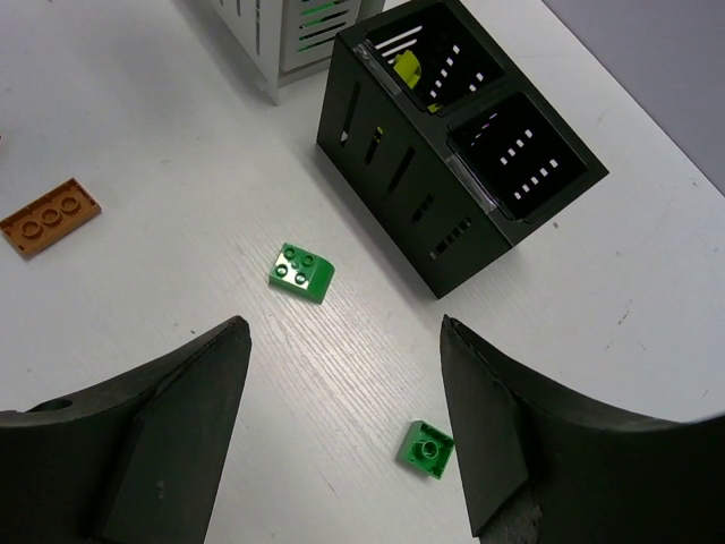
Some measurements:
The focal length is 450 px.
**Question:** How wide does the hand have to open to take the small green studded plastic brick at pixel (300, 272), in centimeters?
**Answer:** 4.7 cm.

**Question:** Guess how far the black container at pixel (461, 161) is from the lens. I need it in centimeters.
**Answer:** 28.7 cm.

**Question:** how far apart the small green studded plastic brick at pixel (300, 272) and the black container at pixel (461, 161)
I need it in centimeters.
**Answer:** 15.2 cm.

